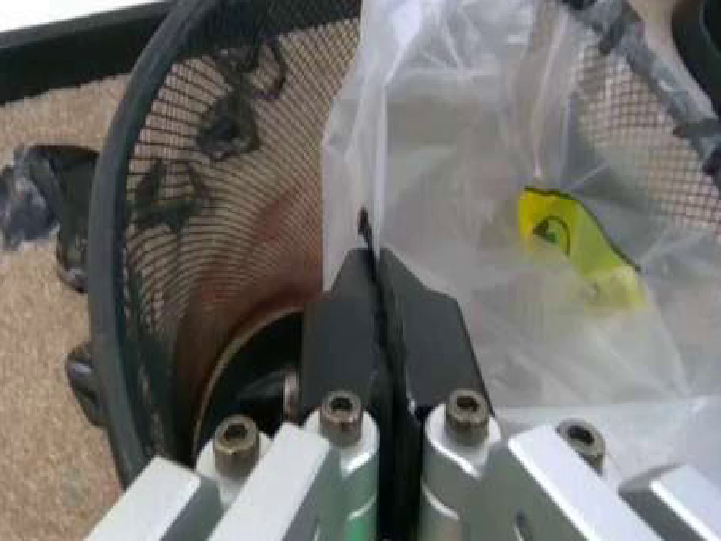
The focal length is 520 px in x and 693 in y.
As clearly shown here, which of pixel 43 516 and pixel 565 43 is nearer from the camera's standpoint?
pixel 565 43

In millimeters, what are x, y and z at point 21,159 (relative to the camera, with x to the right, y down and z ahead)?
(-268, -66, 391)

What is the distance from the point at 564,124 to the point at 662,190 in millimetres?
46

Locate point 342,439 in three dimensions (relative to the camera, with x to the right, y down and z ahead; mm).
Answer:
(-3, 21, 86)

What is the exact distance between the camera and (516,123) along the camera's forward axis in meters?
0.229

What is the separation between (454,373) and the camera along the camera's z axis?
0.099m

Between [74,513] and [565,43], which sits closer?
[565,43]

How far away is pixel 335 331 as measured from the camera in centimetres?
10.7

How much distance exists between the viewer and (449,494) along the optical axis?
0.088 meters

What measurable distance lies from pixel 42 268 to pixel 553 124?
0.356m

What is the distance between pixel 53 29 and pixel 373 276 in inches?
15.01

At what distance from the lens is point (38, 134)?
0.404 meters

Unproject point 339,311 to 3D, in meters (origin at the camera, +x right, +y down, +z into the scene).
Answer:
(-0.004, 0.007, 0.112)

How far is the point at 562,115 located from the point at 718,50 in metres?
0.574

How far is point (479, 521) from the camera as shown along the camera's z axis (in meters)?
0.087

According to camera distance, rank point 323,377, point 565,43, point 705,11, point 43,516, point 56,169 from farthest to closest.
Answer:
1. point 705,11
2. point 56,169
3. point 43,516
4. point 565,43
5. point 323,377

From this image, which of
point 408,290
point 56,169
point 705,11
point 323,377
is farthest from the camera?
point 705,11

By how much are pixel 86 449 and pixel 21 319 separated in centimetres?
8.9

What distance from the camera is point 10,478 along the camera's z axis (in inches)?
12.54

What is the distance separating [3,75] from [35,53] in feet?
0.093

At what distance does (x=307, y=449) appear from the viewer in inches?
3.03

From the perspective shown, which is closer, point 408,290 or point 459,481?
point 459,481

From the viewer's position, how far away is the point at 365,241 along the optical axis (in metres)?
0.140
